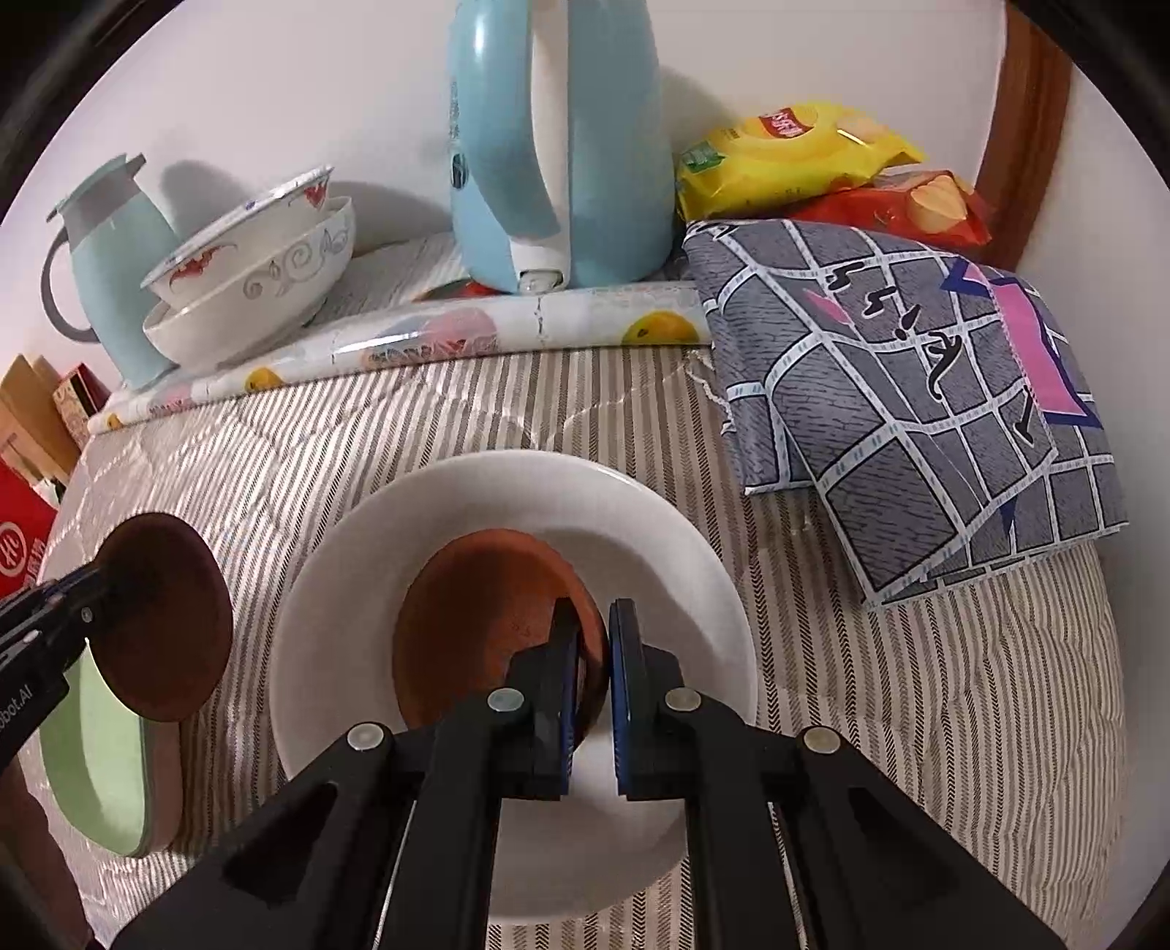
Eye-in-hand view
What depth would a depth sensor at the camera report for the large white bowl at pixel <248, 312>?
Roughly 20.1 cm.
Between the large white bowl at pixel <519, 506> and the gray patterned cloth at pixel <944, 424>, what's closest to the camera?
The large white bowl.
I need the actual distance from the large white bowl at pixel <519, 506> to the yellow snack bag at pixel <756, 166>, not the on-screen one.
Roughly 25.9 cm.
